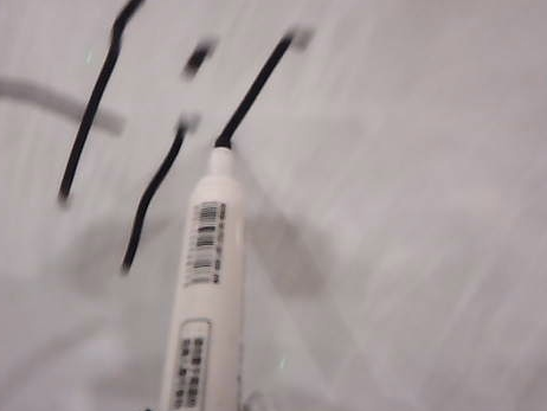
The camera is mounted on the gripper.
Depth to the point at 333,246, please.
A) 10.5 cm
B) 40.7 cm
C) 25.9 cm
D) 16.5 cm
D)
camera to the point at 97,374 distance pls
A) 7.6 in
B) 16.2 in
A)
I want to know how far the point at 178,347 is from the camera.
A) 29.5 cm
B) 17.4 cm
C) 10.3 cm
C)
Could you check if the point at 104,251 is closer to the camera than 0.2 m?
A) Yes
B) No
A)
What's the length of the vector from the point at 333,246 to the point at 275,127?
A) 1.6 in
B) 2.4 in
A)
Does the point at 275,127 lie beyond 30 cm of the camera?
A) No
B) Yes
A)
